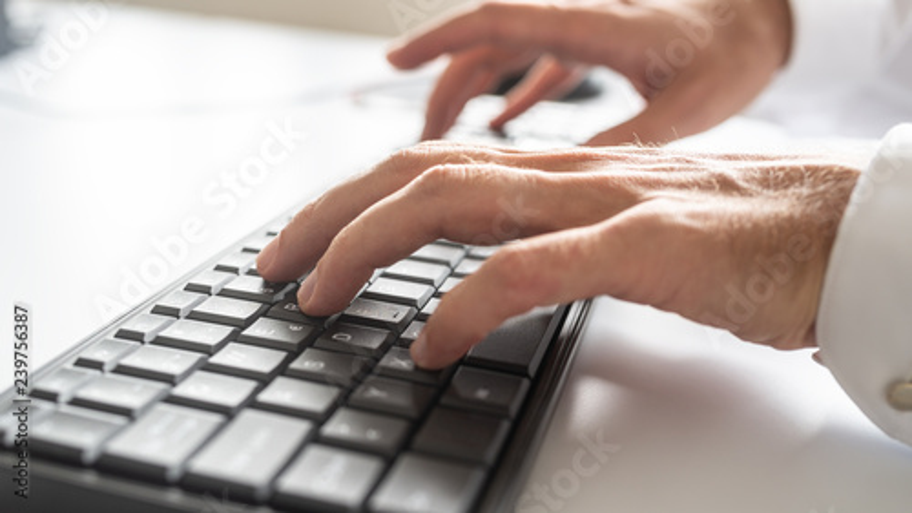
### Check which of the dark gray key seen at <248, 453> and the spacebar is farther from the camera.
The spacebar.

### Estimate, in the real 3D scene, the distance from the dark gray key seen at <248, 453> to the spacebar seen at <518, 342>.
7.6 cm.

